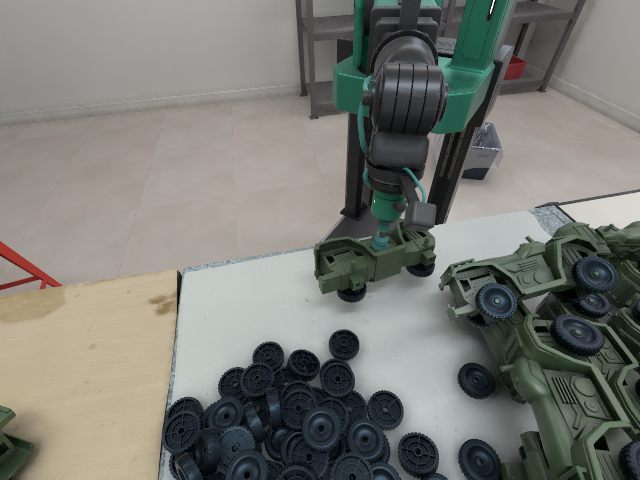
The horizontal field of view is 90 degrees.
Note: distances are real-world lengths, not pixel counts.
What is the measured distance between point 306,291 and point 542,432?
12.81 inches

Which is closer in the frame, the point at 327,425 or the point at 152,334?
the point at 327,425

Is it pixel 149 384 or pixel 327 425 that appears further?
pixel 149 384

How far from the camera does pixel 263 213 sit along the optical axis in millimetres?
1877

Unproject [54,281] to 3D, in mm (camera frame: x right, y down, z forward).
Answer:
(-1198, 187, 1445)

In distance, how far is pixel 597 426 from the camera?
0.810ft

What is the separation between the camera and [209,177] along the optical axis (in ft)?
7.06

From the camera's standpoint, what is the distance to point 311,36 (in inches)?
90.93

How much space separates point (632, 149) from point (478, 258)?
2.69 meters

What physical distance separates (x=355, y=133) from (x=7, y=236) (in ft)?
6.59

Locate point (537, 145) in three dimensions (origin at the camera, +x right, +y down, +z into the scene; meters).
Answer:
(1.590, -0.691, 2.342)

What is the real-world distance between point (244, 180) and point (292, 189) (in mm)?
343

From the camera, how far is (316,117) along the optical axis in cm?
274.4

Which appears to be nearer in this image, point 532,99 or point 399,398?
point 399,398

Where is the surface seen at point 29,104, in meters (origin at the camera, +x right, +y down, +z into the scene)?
(-2.472, -1.153, 2.726)

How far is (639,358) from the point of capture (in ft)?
1.24

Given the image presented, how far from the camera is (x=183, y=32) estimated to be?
8.537ft

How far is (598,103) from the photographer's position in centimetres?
268.0

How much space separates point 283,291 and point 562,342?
0.35 m

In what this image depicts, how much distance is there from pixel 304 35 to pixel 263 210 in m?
1.85

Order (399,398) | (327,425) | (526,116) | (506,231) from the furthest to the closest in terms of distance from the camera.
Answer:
1. (526,116)
2. (506,231)
3. (399,398)
4. (327,425)

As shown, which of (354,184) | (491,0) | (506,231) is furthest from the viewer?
(354,184)

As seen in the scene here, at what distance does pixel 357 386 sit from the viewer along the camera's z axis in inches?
15.85
